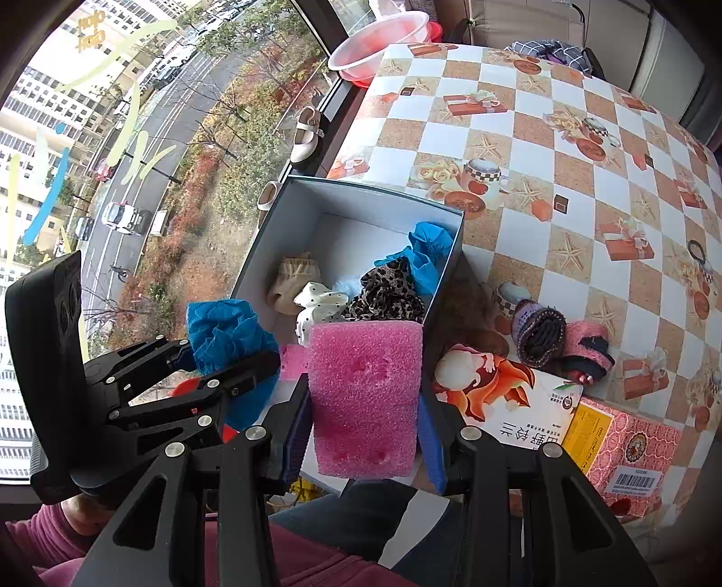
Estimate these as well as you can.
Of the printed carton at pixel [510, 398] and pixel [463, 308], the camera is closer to the printed carton at pixel [510, 398].
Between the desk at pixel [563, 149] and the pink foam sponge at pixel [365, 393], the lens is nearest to the pink foam sponge.
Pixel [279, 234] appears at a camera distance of 32 cm.
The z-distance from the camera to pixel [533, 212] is 29 cm.
